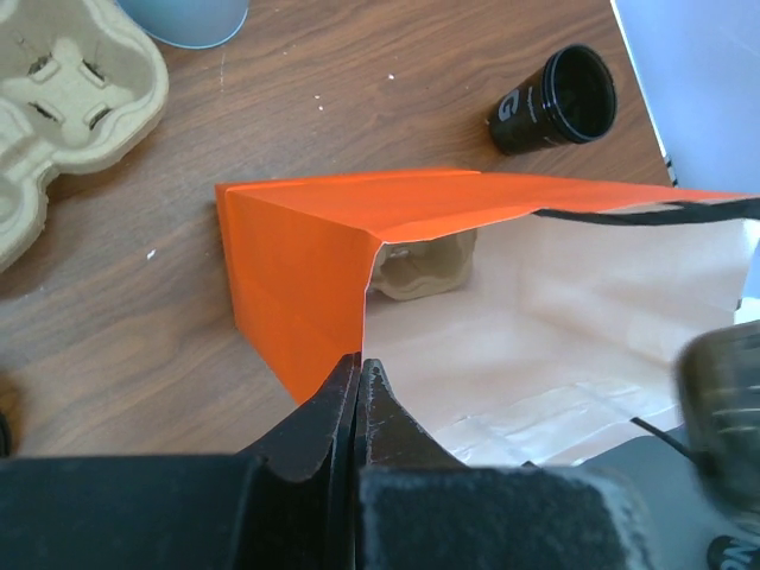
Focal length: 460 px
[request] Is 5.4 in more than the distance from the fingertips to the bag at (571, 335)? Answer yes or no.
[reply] no
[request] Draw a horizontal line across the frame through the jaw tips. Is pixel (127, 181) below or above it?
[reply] above
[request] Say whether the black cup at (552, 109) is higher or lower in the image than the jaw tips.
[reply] higher
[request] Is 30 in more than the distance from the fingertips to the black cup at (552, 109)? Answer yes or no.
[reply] yes
